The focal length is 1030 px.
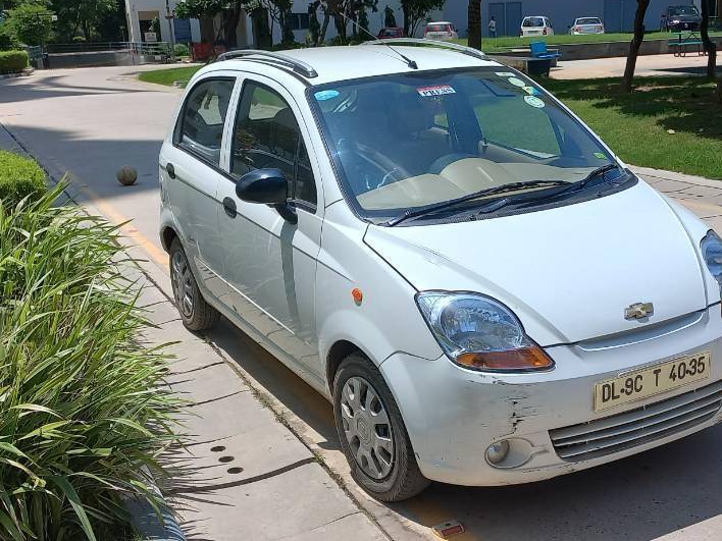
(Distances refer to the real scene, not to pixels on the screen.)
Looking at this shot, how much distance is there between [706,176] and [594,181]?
654cm

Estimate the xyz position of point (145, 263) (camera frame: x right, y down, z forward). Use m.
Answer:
(-1.78, -0.06, 8.65)

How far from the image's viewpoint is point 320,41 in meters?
26.9

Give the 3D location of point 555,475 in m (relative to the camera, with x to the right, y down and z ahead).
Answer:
(0.75, 0.79, 3.92)

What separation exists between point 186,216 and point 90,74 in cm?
3383

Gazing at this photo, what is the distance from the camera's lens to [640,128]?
1380 centimetres

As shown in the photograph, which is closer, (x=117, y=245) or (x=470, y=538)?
(x=470, y=538)

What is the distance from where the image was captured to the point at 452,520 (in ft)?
13.8

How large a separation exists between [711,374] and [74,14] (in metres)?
63.5

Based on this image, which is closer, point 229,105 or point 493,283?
point 493,283

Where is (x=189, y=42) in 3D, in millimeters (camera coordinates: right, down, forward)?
(-8999, -12001, 54520)

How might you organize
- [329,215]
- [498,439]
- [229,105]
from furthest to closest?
1. [229,105]
2. [329,215]
3. [498,439]

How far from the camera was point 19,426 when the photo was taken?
12.3 ft

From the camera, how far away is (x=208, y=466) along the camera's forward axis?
4.82 m

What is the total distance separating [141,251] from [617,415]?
5.86m

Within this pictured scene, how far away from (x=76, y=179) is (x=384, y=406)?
9674 millimetres

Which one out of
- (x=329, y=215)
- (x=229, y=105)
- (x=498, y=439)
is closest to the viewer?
(x=498, y=439)

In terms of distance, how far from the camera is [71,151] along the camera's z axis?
15.6m

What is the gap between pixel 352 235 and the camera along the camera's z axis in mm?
4371

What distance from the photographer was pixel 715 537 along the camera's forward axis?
389cm

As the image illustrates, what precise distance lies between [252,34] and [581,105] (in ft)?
130

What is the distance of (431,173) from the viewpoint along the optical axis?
478 centimetres

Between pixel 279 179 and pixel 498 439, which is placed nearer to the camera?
pixel 498 439
